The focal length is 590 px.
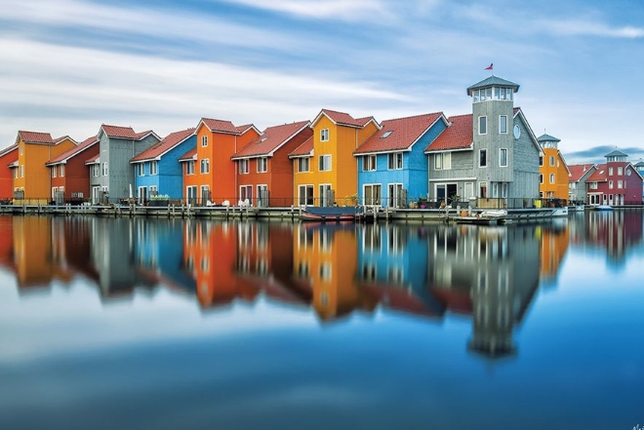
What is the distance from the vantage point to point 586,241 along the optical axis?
28.6 meters

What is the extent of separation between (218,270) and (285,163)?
128 ft

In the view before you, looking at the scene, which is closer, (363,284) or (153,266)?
(363,284)

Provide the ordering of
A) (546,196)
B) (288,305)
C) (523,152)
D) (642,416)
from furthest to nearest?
1. (546,196)
2. (523,152)
3. (288,305)
4. (642,416)

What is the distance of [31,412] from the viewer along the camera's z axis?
614 centimetres

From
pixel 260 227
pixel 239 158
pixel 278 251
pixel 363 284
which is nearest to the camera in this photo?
pixel 363 284

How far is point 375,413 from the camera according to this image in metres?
5.99

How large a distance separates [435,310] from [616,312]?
3.54 meters

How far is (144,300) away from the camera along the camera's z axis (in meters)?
12.3

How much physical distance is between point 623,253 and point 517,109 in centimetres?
2690

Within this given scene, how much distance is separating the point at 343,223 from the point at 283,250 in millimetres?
20616

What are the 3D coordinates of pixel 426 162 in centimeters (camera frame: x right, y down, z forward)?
(869, -436, 4852)

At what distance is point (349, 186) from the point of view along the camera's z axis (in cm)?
5026

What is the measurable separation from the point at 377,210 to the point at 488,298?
3334 centimetres

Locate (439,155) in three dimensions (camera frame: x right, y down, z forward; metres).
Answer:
(9.60, -4.86, 47.80)

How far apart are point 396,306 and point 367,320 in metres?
1.35

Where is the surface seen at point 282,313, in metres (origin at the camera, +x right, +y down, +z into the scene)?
(-0.73, 1.83, 10.93)

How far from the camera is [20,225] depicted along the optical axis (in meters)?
43.0

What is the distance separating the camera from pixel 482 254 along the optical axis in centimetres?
2095

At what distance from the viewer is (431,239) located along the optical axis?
1093 inches

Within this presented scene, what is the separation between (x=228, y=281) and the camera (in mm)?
14728

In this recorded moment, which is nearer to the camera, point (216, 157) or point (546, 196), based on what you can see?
point (216, 157)
